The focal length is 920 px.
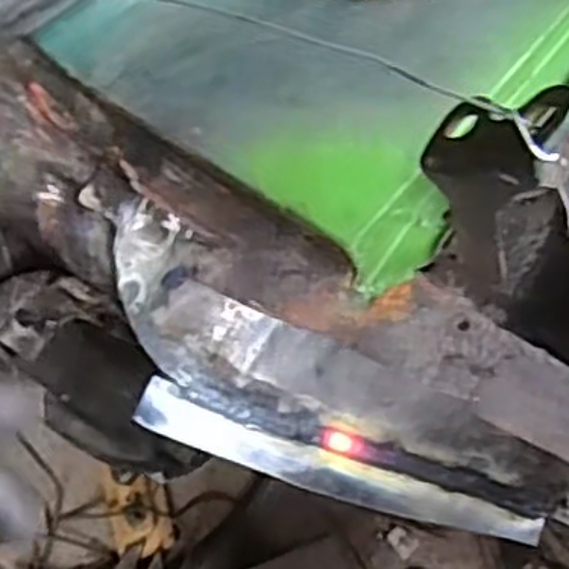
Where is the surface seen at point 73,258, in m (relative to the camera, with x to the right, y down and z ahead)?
(-0.104, -0.013, 0.471)

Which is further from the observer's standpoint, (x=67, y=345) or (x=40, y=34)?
(x=67, y=345)

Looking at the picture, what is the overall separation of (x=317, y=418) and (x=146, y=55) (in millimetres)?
218

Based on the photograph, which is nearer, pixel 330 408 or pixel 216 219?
pixel 216 219

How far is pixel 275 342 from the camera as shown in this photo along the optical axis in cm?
52.4

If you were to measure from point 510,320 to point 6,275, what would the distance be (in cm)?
27.8

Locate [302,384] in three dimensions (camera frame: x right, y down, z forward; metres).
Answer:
(0.011, 0.056, 0.520)

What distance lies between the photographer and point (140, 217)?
445 millimetres

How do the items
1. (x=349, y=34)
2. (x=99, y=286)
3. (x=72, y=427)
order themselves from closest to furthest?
(x=349, y=34) < (x=99, y=286) < (x=72, y=427)

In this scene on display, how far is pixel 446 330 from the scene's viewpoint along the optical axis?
1.320 ft

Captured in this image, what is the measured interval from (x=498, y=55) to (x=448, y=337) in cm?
12.7

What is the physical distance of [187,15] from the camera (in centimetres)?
41.3

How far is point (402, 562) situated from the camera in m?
1.364

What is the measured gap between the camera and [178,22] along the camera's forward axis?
1.355 ft

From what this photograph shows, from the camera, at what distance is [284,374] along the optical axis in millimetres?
522

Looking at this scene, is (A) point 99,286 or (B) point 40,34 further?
(A) point 99,286

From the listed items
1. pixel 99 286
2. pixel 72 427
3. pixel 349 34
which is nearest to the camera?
pixel 349 34

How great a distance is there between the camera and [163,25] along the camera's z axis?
1.356ft

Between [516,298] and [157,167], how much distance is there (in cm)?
21.4

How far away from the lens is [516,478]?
45.4cm

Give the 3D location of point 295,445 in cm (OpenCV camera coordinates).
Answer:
(0.7, 8.8, 51.3)

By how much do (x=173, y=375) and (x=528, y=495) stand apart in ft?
0.658

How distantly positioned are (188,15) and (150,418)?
0.218 m
